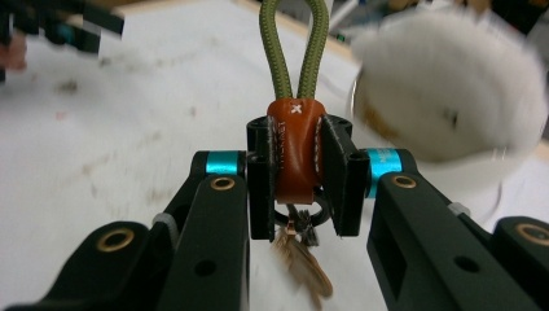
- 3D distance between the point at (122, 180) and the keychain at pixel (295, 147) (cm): 19.8
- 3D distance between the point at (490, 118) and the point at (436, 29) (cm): 6.0
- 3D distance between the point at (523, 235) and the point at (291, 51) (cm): 41.6
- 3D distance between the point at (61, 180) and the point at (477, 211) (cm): 35.4
